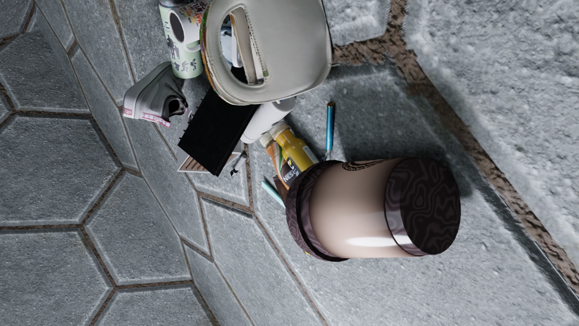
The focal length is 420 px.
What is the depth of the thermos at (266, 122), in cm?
88.4
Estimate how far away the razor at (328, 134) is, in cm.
75.7
